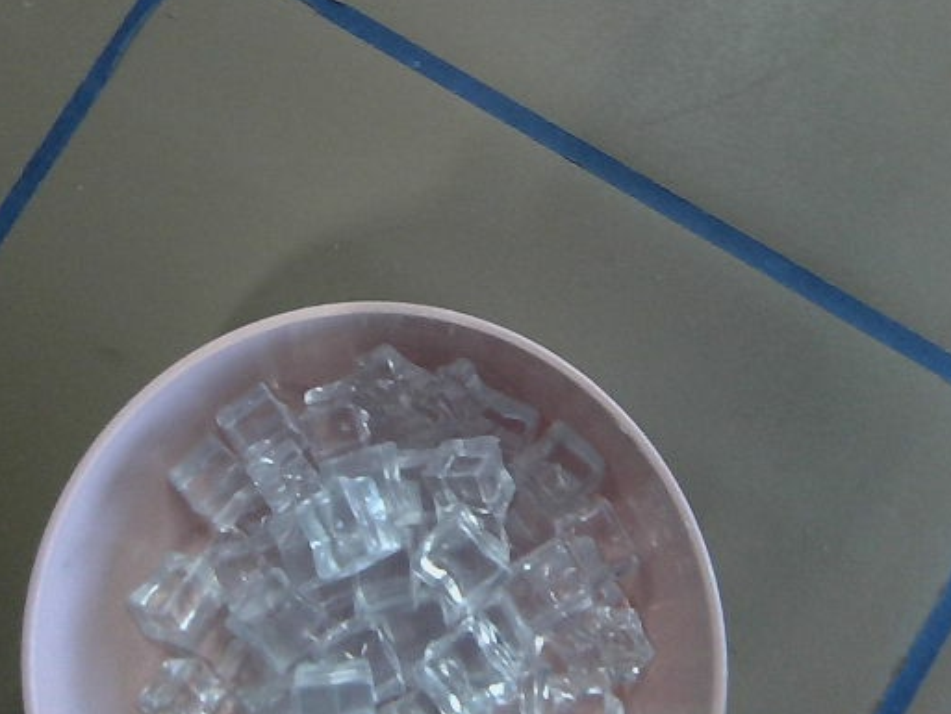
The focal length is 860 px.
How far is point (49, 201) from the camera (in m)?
0.36
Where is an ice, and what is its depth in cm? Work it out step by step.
Pixel: (173, 605)
Edge pixels: (148, 637), (210, 569)
Apparent size = sqrt((210 - 148)^2 + (637 - 569)^2) = 92 px
True size: about 3.1 cm
Distance from the camera = focal length * true size / apparent size = 860 * 3.1 / 92 = 29.0 cm
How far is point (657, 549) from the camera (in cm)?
27.4
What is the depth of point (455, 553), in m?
0.28
